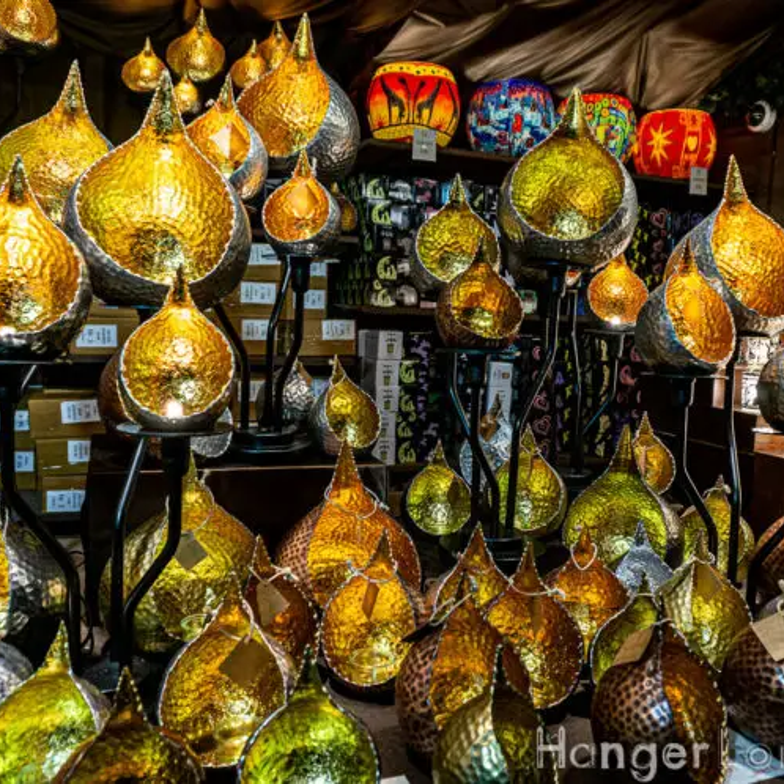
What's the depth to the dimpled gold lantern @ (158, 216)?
107.6 cm
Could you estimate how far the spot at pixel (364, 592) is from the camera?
110.7 cm
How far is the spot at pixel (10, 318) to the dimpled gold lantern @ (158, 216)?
19.7 cm
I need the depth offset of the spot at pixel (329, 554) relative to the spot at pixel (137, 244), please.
16.6 cm
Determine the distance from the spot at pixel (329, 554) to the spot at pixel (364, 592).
14.5 cm
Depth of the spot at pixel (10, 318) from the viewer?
94.8 cm
